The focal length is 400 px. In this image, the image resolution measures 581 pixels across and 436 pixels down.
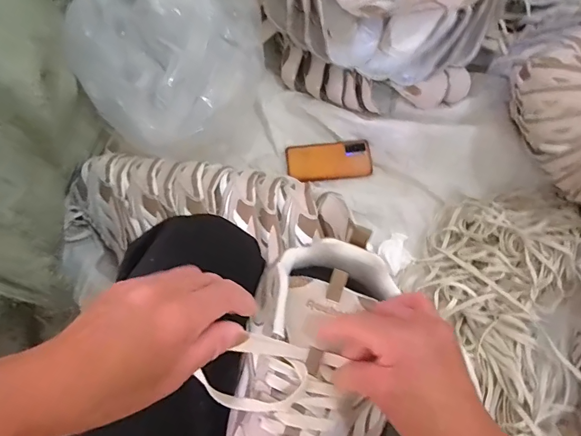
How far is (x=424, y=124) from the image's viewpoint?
2.501 feet

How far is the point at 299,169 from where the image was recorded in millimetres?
780

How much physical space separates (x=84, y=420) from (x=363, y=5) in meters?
0.65

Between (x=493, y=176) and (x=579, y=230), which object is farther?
(x=493, y=176)

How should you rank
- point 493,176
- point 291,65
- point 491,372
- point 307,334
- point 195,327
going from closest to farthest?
1. point 195,327
2. point 307,334
3. point 491,372
4. point 493,176
5. point 291,65

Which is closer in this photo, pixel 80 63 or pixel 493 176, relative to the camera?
pixel 80 63

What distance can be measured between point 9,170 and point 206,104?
0.910 feet

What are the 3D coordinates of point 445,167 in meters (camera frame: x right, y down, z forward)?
(0.299, -0.097, 0.756)

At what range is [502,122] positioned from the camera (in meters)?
0.73

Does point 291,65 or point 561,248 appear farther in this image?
point 291,65

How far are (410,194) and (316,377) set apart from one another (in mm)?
506

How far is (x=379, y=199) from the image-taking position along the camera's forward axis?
2.391 feet

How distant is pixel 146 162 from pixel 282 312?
0.44m

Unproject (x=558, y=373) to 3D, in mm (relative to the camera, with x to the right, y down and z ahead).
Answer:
(423, 246, 608)

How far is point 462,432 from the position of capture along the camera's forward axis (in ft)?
0.70

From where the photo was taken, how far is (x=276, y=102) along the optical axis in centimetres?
81.7

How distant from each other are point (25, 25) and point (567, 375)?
87.9 cm

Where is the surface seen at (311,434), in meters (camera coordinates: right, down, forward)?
(0.015, 0.148, 0.275)

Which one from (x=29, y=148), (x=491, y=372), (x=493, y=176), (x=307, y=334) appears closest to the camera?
(x=307, y=334)

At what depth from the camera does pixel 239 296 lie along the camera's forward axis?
10.26 inches

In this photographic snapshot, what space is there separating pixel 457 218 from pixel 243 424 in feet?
1.79

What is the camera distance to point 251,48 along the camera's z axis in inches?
26.80

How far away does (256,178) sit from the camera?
639 millimetres
